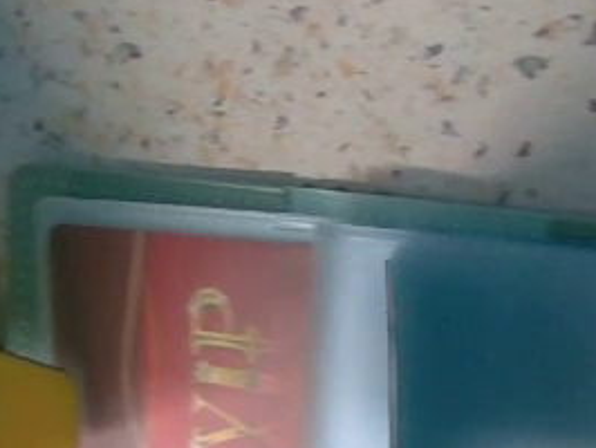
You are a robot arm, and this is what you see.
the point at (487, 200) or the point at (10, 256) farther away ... The point at (10, 256)
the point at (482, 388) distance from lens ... 12.9 centimeters
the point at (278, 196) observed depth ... 14.7 centimeters
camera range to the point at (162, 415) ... 15.8 centimeters
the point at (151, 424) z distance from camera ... 16.0 centimeters
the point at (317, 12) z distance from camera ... 14.2 centimeters
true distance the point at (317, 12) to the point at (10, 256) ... 8.0 centimeters
